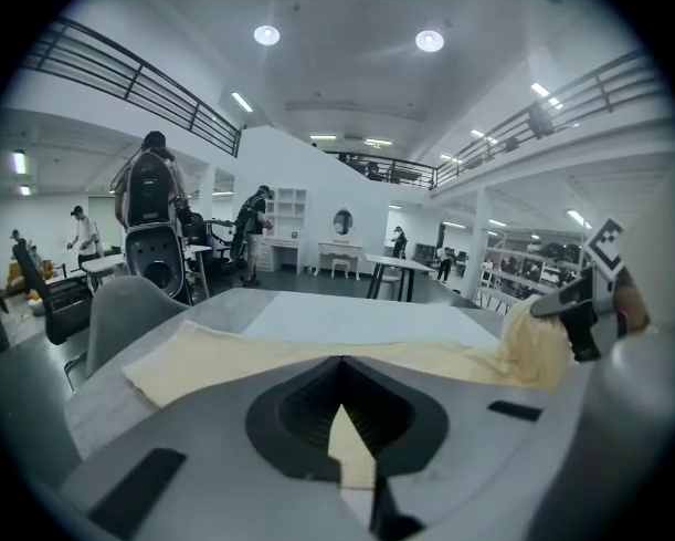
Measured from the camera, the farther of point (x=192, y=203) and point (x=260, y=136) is point (x=192, y=203).
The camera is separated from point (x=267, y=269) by 3.57 metres.
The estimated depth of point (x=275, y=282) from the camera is 2.94 metres.
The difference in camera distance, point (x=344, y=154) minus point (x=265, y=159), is 1.45 metres.
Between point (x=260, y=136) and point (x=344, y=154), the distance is 2.74 metres.
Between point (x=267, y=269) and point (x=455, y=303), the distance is 3.97 metres.
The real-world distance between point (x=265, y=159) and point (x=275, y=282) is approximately 3.07 metres.
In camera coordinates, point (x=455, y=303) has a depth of 2.82 metres.
